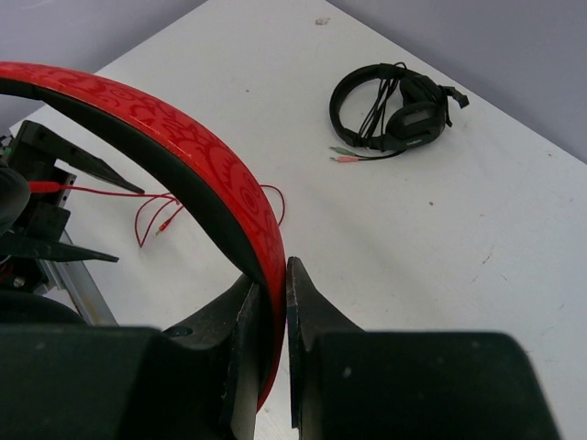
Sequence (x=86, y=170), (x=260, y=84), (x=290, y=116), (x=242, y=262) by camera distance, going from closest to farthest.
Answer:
(x=242, y=262)
(x=86, y=170)
(x=290, y=116)
(x=260, y=84)

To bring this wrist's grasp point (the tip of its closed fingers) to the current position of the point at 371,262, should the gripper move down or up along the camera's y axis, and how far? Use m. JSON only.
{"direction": "down", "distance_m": 0.038}

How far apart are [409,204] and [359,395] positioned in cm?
55.2

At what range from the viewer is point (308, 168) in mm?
609

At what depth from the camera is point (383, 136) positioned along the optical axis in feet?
1.853

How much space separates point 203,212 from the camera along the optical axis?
0.340 ft

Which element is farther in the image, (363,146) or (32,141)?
(363,146)

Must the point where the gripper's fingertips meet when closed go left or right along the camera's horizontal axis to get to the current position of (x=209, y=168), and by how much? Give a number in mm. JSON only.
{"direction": "left", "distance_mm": 17}

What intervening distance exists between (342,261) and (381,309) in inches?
3.43

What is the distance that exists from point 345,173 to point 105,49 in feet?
2.065

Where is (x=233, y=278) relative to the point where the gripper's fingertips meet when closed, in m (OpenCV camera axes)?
(-0.085, 0.064, 0.397)

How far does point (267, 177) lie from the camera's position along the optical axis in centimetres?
61.3

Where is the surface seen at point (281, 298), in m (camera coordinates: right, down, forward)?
(-0.004, 0.024, 0.117)

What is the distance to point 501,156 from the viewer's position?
1.869 feet

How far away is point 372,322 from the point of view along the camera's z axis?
1.615ft

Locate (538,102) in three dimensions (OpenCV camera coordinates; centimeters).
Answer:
(38.2, -19.2, 55.3)

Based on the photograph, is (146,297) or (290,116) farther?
(290,116)

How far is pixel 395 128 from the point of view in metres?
0.551

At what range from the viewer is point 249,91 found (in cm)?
70.1

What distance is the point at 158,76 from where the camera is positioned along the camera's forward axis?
0.754m

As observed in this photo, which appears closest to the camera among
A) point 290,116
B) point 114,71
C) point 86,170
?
point 86,170

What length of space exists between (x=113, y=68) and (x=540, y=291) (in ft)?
2.968

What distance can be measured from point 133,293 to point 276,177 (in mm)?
295

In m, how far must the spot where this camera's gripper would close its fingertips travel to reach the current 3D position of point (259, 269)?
0.042

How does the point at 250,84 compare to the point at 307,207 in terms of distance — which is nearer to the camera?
the point at 307,207

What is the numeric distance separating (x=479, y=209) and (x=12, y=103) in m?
0.932

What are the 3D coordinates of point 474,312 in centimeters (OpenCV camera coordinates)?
(24.3, 11.7, 48.0)
